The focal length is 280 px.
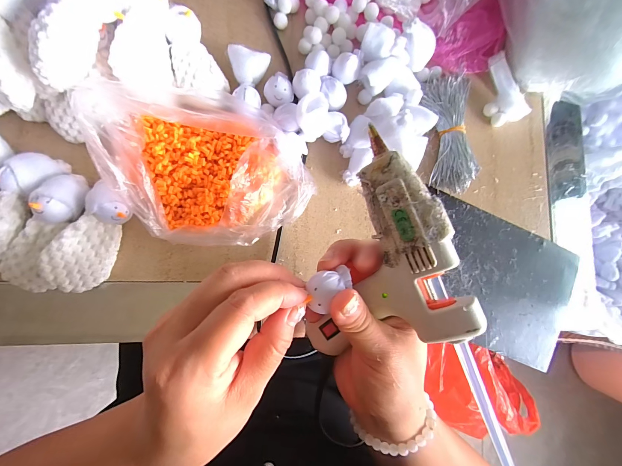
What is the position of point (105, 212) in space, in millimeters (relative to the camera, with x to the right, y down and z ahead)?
(-155, -15, 209)

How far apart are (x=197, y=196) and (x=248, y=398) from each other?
0.522 feet

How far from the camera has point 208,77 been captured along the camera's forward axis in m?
0.24

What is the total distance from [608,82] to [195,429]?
0.41 metres

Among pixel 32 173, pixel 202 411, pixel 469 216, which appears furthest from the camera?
pixel 469 216

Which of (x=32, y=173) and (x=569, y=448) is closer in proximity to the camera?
(x=32, y=173)

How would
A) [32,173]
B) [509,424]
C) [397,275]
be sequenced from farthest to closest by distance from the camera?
[509,424] → [32,173] → [397,275]

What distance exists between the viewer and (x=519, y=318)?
27.8 centimetres

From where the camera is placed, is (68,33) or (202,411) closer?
(202,411)

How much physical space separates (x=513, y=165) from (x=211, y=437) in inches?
13.84

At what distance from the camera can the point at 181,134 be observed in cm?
23.3

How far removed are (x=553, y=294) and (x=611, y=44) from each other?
22.2cm

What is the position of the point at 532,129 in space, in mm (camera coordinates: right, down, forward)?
(240, -112, 300)

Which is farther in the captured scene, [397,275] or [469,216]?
[469,216]

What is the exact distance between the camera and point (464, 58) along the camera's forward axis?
0.28 metres

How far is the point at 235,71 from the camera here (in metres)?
0.25

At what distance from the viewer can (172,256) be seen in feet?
0.79

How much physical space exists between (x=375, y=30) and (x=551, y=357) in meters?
0.35

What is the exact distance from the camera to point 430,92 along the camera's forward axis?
0.898ft

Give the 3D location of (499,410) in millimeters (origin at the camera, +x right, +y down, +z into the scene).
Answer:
(540, 508, 792)

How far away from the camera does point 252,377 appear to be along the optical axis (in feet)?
0.47

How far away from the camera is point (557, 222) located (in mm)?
452

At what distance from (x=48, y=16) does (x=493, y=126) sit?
37.0 cm
